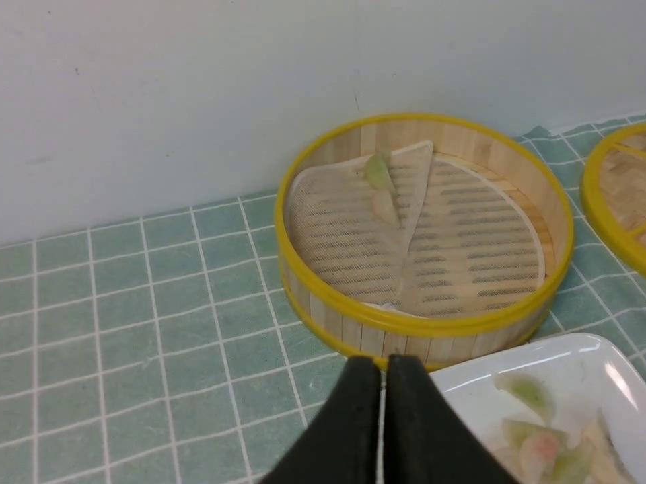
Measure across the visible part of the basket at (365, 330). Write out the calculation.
Physical size: about 24.4 cm
Edges: (278, 241), (572, 241)
Size in the image = 572 - 278 = 294 px
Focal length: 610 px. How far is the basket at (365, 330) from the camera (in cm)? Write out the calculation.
Depth = focal length * physical size / size in the image = 610 * 24.4 / 294 = 50.6 cm
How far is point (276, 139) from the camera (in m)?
0.583
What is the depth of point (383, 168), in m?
0.595
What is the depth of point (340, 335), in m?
0.486
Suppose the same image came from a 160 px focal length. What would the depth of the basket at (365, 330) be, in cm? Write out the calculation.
Depth = focal length * physical size / size in the image = 160 * 24.4 / 294 = 13.3 cm
